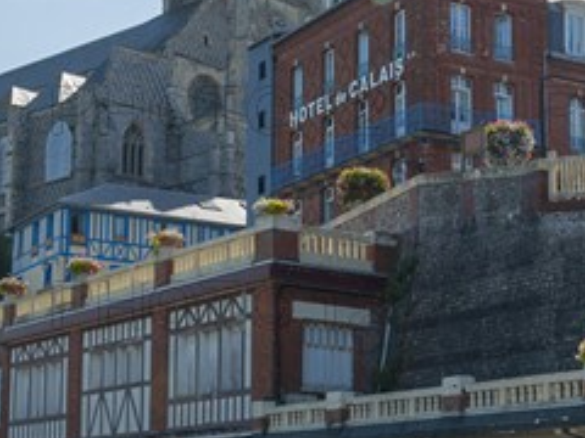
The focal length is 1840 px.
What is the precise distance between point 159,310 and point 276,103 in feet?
92.9

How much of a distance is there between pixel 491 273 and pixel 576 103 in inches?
1080

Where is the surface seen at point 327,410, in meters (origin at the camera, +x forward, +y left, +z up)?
(31.22, -0.60, -3.23)

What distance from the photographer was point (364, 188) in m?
40.3

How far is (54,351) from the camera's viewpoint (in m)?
42.3

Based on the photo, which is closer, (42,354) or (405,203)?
(405,203)

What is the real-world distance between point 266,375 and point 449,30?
25267mm

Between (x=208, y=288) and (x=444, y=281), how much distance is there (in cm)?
470

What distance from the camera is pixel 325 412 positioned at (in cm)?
3138

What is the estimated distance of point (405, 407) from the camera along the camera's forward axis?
29468mm

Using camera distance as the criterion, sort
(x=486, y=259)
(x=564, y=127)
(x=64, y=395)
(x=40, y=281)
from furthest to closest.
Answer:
1. (x=40, y=281)
2. (x=564, y=127)
3. (x=64, y=395)
4. (x=486, y=259)

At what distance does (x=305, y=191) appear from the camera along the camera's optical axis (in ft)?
204

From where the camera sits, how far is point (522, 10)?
2330 inches

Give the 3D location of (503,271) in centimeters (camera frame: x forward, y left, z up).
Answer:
(3357, -384, -95)

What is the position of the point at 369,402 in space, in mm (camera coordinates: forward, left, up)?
(30233, -1257, -3012)

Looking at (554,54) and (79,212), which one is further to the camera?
(79,212)

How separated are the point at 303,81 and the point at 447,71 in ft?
28.4

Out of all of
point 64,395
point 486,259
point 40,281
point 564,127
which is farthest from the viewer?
point 40,281

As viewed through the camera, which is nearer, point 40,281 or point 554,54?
point 554,54

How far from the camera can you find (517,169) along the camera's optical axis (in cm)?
3421

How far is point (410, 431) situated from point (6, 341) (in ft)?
60.0

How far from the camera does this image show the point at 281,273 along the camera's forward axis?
1347 inches

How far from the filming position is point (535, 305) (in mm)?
32580
